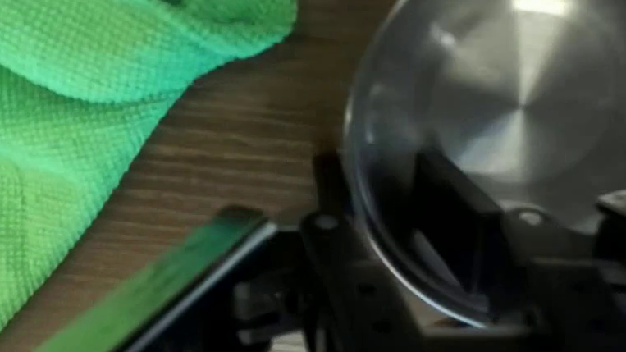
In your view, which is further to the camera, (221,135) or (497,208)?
(221,135)

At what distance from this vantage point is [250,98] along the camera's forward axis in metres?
0.166

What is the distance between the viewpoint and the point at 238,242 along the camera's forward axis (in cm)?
11.7

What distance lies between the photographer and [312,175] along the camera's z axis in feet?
0.572

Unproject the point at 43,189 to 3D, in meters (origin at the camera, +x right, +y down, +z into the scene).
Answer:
(-0.077, 0.004, 0.169)

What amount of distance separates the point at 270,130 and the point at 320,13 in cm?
3.6

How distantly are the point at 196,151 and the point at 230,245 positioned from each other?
63 mm

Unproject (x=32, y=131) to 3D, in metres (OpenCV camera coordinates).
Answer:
(-0.075, -0.012, 0.158)

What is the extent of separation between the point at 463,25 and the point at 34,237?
13.6 cm

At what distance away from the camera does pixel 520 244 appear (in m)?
0.115

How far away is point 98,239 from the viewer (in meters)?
0.182

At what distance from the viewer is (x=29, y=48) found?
5.51 inches

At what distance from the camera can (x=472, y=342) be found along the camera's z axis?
0.306 ft

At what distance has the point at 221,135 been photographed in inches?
6.70

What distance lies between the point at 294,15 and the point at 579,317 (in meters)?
0.096

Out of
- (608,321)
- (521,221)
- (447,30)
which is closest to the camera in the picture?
(608,321)

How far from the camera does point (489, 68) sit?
6.53 inches

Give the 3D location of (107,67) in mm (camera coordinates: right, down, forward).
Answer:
(-50, -26, 142)

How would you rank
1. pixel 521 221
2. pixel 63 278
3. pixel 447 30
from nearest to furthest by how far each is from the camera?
pixel 521 221, pixel 447 30, pixel 63 278

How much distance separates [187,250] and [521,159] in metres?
0.105

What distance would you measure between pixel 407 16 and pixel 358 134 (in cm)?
3.3

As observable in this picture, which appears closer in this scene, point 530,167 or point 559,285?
point 559,285

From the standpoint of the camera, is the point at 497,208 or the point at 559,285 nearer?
the point at 559,285
